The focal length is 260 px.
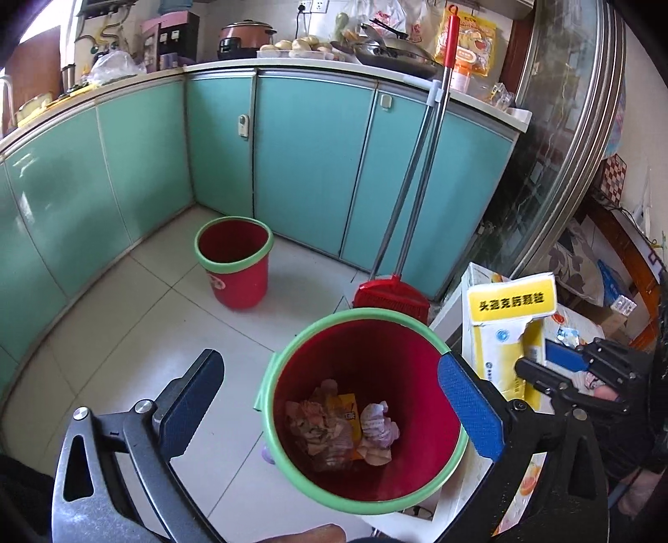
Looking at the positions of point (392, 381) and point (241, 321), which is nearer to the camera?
point (392, 381)

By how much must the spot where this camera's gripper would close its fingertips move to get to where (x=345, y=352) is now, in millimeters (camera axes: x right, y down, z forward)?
(25, 80, 233)

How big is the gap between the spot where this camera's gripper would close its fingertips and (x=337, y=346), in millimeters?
227

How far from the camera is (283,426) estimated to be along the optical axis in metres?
0.292

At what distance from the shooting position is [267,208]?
1025mm

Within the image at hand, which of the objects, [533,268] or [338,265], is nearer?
[533,268]

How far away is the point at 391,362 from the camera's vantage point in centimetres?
36.5

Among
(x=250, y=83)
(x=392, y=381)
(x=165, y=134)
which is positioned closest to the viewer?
(x=392, y=381)

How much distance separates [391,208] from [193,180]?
978mm

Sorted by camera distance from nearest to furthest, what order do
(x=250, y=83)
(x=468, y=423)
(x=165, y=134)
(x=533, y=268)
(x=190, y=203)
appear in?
1. (x=468, y=423)
2. (x=533, y=268)
3. (x=250, y=83)
4. (x=165, y=134)
5. (x=190, y=203)

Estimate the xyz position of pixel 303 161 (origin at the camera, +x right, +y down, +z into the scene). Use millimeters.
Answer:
(-88, -387, 822)

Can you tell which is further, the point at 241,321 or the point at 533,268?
the point at 241,321

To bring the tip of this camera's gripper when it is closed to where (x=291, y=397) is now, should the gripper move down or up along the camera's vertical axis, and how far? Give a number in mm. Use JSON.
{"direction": "down", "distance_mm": 142}

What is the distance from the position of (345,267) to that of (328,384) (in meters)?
0.658

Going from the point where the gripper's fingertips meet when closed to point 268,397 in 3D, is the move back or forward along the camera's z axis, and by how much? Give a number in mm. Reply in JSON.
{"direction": "forward", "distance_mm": 104}

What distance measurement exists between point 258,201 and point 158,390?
814mm

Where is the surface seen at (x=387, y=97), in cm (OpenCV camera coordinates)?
(16.2, -49.2, 57.6)

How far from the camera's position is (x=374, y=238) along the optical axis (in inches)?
35.49

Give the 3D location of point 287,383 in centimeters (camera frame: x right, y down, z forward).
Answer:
(-5.1, 13.4, 29.4)

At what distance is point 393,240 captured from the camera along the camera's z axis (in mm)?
874

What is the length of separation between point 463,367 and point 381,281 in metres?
0.696

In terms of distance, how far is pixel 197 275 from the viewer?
913mm

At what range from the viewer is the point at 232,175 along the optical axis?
0.980 meters

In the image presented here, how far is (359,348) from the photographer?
36.0cm

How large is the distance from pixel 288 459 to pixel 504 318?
219mm

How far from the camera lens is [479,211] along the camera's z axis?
67.0 cm

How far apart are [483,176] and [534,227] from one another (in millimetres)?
245
